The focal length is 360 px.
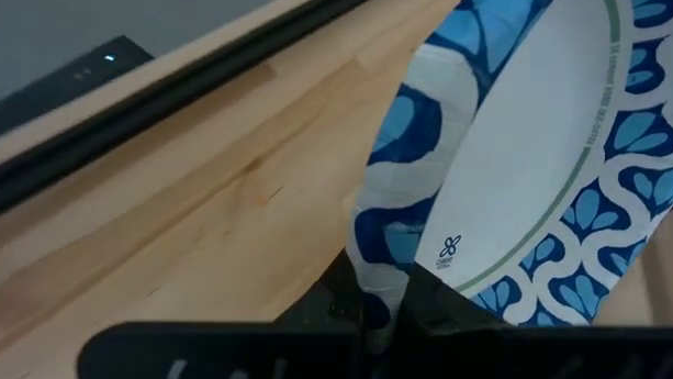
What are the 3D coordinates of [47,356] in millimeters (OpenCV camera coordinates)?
(-168, 97, 205)

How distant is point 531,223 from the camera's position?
0.533 ft

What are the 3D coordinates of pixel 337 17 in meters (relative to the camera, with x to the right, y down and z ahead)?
(0.001, -0.159, 0.330)

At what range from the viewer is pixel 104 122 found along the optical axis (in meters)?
0.228

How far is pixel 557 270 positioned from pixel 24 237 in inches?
11.56

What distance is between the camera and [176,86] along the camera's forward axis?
251mm

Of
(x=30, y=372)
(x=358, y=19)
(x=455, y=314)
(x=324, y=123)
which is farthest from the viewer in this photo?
(x=358, y=19)

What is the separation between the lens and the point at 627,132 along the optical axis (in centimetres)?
14.8

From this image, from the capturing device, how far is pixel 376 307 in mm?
75

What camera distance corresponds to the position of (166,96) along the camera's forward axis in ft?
0.810

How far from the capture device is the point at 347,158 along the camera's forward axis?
306mm

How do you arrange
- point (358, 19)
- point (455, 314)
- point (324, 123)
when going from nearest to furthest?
1. point (455, 314)
2. point (324, 123)
3. point (358, 19)

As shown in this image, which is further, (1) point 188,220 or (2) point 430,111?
(1) point 188,220

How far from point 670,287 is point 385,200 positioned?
24.2 centimetres

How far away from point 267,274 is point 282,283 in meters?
0.014

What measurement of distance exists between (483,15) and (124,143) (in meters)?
0.249

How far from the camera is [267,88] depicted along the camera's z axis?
29.1cm

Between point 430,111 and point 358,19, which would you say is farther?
point 358,19

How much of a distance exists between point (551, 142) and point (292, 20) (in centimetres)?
22.9

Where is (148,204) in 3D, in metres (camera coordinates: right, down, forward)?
(-0.128, 0.011, 0.241)

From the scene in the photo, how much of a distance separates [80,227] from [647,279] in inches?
14.17

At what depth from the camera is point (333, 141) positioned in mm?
304

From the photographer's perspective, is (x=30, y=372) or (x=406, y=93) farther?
(x=30, y=372)
